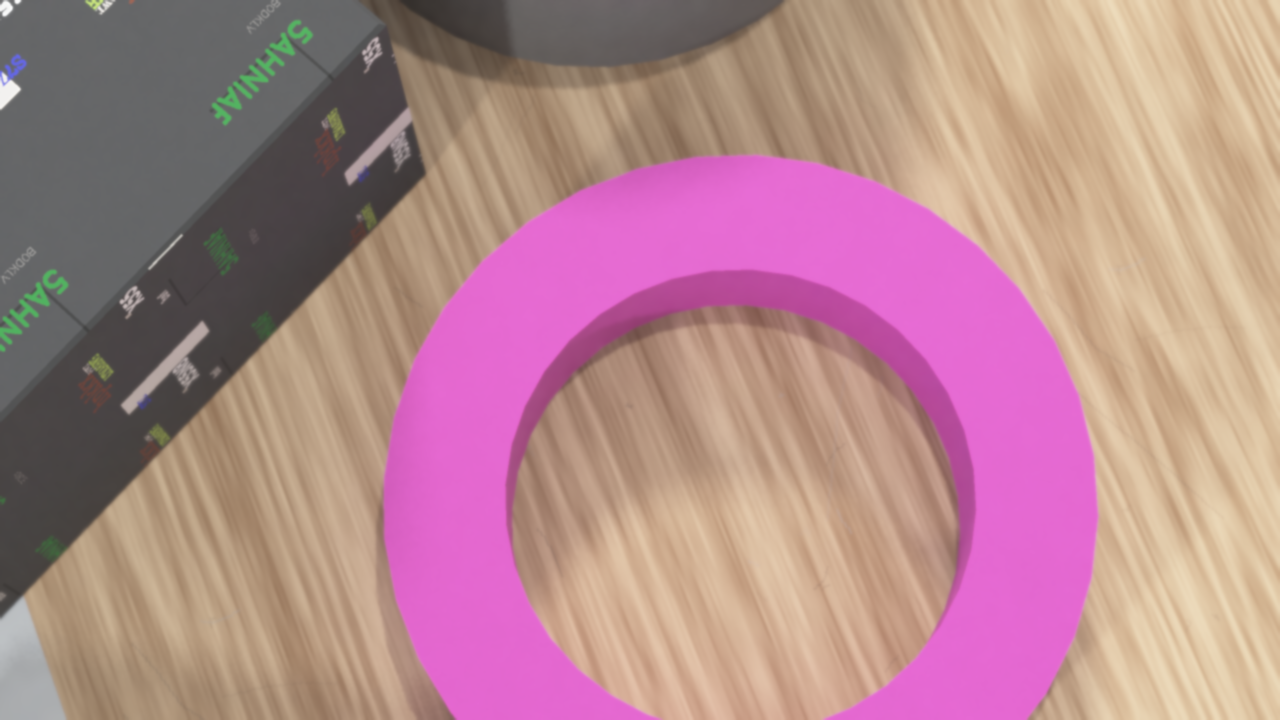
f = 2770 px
Give the depth of the spot at (860, 55) relative to the camera.
[A] 128 cm
[B] 49 cm
[C] 79 cm
B
I'm checking: the spot at (1044, 406) further than 19 cm from the camera?
[A] No
[B] Yes
B
The spot at (364, 189) and the spot at (1166, 338): distance?
[A] 14 cm
[B] 9 cm
[C] 5 cm
[D] 23 cm
A
the camera and the spot at (1166, 338) more than 40 cm apart?
[A] Yes
[B] No
A
What is the depth value of the spot at (302, 298)?
[A] 123 cm
[B] 30 cm
[C] 77 cm
[D] 48 cm
D
I want to know how far the spot at (1044, 406) is from the spot at (407, 111).
[A] 1 cm
[B] 6 cm
[C] 3 cm
[D] 11 cm
D
Find the distance between the spot at (781, 248) and the camera.
[A] 99 cm
[B] 21 cm
[C] 46 cm
C
